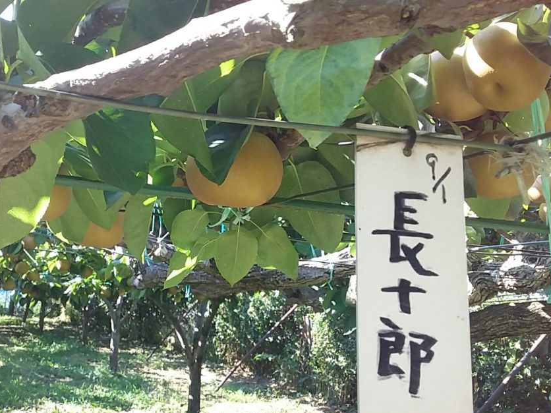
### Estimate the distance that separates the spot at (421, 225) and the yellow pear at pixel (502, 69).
0.150m

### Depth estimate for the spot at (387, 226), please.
0.641m

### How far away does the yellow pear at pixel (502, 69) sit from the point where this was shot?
0.650m

